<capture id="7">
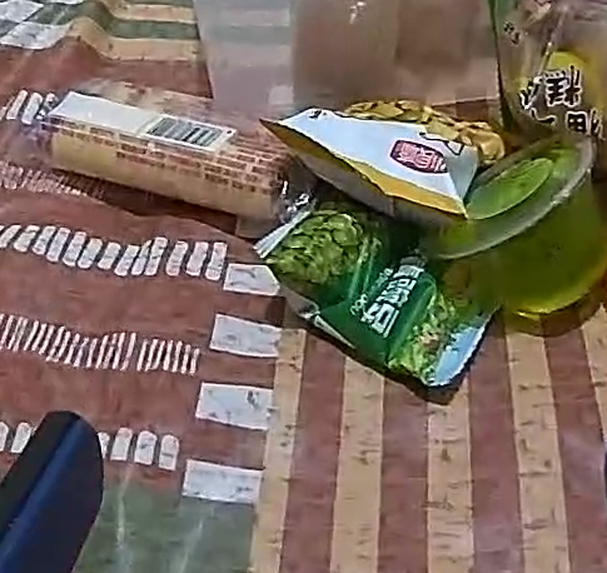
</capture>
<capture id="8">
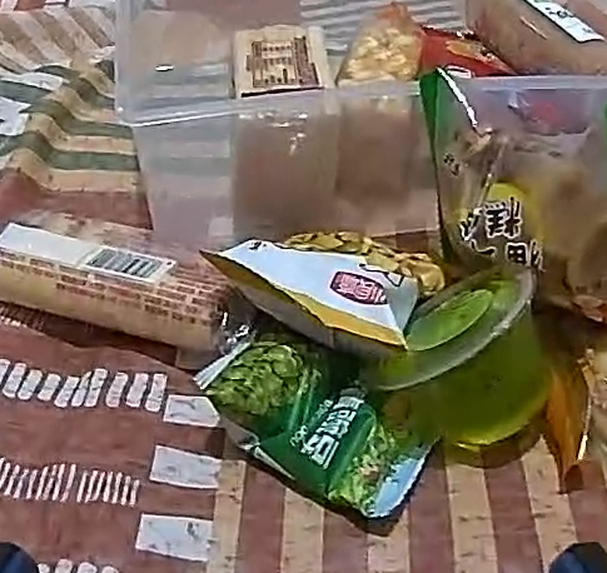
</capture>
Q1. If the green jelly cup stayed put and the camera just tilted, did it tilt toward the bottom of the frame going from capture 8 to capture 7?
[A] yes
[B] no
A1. A

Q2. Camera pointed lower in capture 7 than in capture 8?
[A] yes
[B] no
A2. A

